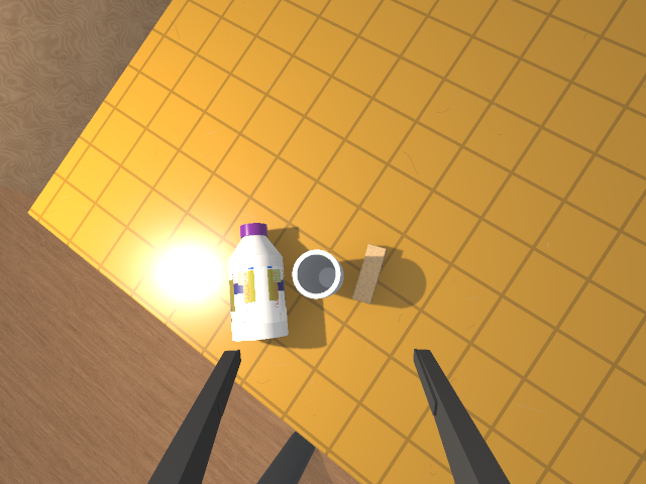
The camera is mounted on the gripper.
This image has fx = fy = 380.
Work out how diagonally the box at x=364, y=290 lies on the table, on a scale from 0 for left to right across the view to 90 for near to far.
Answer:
72 deg
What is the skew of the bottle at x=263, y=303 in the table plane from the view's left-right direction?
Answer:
85 deg
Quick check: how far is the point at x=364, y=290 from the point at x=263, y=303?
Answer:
107 millimetres
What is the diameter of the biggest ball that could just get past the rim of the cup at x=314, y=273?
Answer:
37 millimetres
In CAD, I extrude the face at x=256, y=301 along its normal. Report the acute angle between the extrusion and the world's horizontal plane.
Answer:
73 deg
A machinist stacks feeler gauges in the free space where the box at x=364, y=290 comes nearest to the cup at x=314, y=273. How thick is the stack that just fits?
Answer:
15 millimetres
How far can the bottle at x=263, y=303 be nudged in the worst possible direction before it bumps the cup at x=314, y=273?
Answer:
24 millimetres
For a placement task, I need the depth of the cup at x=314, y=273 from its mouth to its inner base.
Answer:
71 millimetres
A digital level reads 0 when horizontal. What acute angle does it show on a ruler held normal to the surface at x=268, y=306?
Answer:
49 deg
